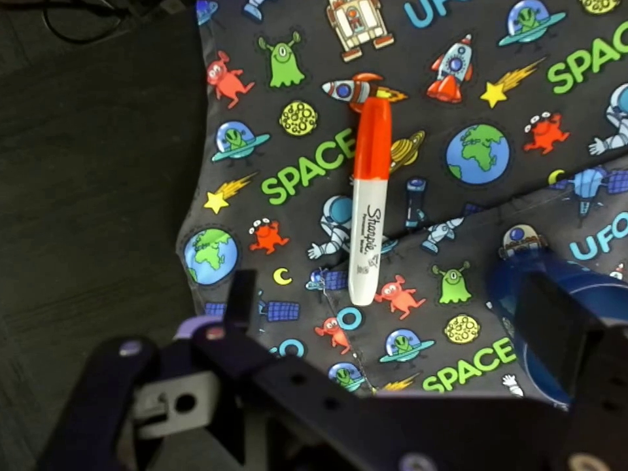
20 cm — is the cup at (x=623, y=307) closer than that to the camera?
no
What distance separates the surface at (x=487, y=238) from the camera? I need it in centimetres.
approx. 32.6 cm
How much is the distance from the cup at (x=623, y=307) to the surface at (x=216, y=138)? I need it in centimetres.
approx. 26.4 cm
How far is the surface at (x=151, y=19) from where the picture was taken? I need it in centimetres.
approx. 29.7 cm
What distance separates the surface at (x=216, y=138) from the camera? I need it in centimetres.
approx. 31.2 cm
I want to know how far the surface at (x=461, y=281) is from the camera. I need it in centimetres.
approx. 34.1 cm
